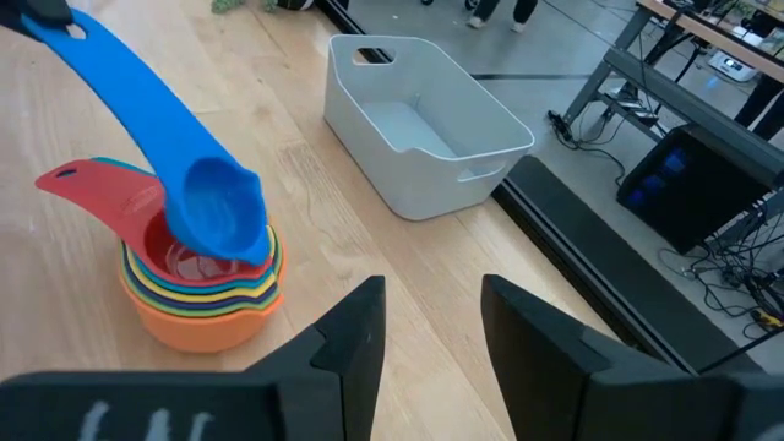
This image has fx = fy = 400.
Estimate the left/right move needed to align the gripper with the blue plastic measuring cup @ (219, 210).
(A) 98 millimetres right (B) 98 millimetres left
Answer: B
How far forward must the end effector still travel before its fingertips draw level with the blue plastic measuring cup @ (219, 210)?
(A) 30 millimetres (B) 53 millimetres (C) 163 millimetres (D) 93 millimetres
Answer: D
